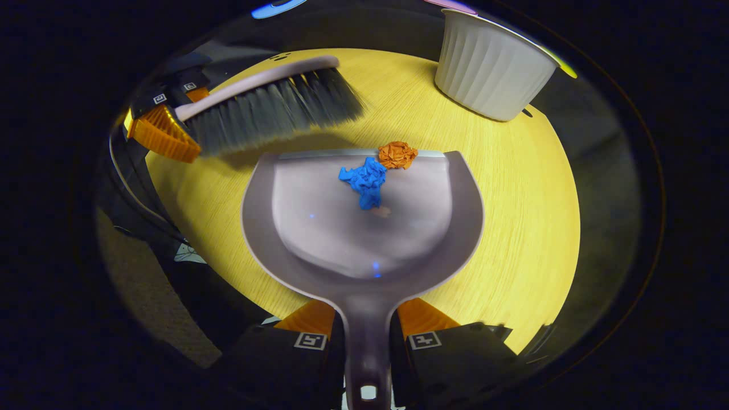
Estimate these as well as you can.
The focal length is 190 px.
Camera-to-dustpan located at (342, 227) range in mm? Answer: 169
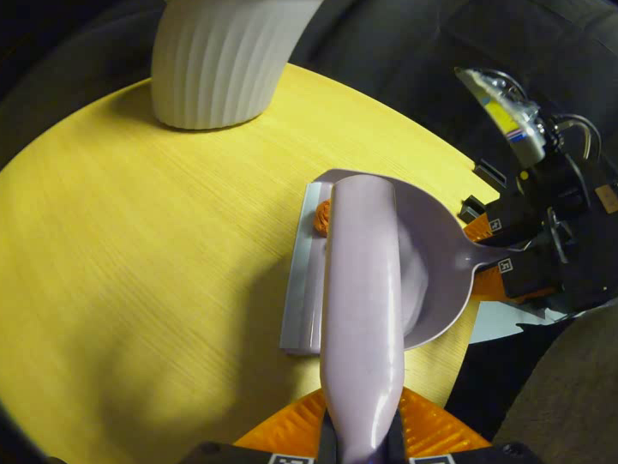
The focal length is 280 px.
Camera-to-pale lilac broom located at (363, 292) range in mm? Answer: 114
